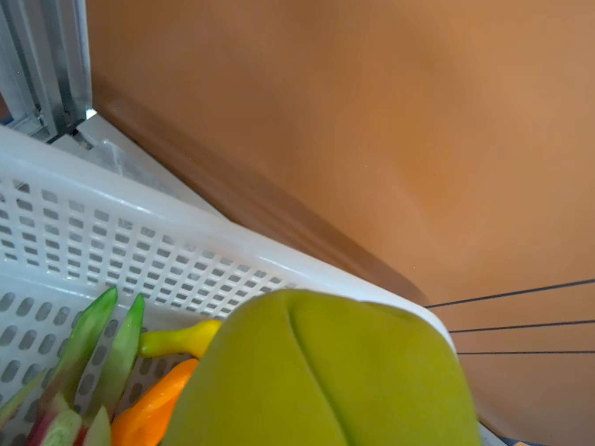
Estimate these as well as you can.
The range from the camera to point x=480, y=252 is 18 centimeters.
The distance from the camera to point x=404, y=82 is 13 centimeters.
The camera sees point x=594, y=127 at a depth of 11 centimeters.
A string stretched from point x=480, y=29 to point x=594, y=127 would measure 6 centimeters.
